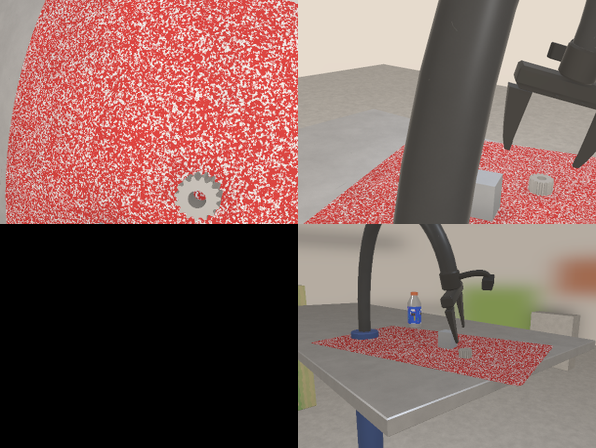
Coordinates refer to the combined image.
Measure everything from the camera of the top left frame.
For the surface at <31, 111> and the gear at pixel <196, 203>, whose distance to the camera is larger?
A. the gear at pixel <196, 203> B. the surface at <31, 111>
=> B
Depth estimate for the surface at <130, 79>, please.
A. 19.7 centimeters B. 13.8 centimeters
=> A
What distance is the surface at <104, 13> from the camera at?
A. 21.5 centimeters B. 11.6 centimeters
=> A
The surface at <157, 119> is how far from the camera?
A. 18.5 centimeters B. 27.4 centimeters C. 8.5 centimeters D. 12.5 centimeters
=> A
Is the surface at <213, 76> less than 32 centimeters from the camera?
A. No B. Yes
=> B
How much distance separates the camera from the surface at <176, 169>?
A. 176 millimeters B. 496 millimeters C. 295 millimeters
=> A
